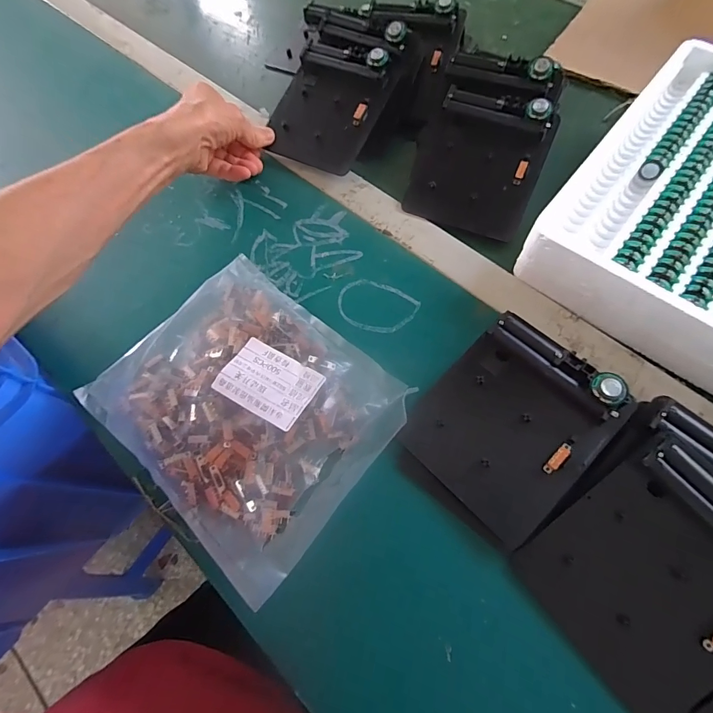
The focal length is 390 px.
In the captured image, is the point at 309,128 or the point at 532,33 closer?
the point at 309,128

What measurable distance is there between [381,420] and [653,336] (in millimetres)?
214

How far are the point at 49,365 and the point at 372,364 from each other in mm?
281

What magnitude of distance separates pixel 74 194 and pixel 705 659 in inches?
18.57

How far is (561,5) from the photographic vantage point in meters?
0.525

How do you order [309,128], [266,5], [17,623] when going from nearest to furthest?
[309,128], [17,623], [266,5]

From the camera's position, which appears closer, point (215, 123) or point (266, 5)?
point (215, 123)

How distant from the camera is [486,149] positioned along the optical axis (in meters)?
0.367

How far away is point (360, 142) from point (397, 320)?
196mm

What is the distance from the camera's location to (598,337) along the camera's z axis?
31.8cm

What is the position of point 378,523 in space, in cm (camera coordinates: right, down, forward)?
(1.5, 11.9, 27.9)

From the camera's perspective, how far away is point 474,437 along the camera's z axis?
0.932ft

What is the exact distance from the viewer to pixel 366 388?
0.294m

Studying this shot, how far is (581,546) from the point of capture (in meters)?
0.247

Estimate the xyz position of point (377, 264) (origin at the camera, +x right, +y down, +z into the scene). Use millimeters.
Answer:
(19, -84, 358)

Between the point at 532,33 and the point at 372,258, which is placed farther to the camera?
the point at 532,33

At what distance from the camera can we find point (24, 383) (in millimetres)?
313

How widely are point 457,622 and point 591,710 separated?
0.082m

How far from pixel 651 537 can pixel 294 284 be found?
0.317 metres

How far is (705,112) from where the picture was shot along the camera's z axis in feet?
1.129

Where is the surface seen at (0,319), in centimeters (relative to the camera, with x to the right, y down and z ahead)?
(-20.9, -2.2, 23.0)

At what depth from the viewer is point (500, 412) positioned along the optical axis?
0.924 ft

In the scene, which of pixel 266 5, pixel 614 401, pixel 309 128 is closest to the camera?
pixel 614 401
